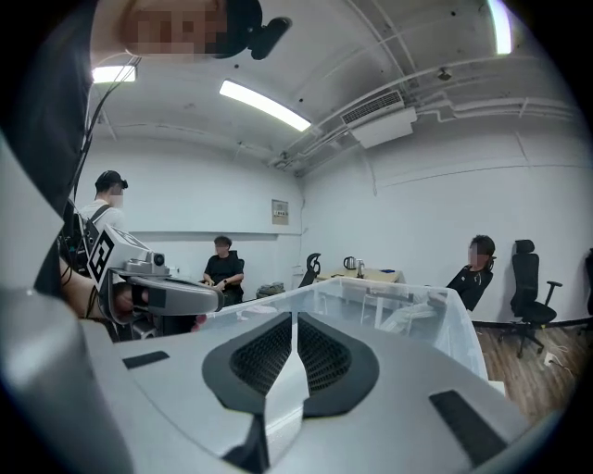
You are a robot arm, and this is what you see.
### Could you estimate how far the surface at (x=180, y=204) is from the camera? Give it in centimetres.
188.6

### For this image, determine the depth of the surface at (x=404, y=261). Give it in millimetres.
1857

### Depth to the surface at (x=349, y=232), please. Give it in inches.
101.5

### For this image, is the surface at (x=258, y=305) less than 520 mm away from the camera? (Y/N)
Y

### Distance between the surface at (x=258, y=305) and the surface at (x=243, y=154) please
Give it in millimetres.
3113

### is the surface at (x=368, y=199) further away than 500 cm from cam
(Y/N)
N

